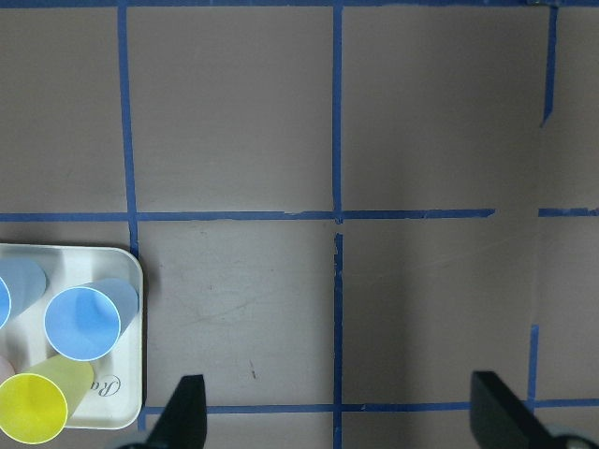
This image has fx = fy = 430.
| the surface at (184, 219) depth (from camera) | 50.5 centimetres |
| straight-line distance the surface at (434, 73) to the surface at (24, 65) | 46.0 centimetres |
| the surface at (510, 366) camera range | 53.2 centimetres |
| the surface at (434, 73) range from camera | 49.1 centimetres |
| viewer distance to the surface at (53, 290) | 51.0 centimetres |
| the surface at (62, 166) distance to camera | 49.6 centimetres |
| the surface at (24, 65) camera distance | 48.2 centimetres |
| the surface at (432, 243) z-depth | 51.3 centimetres |
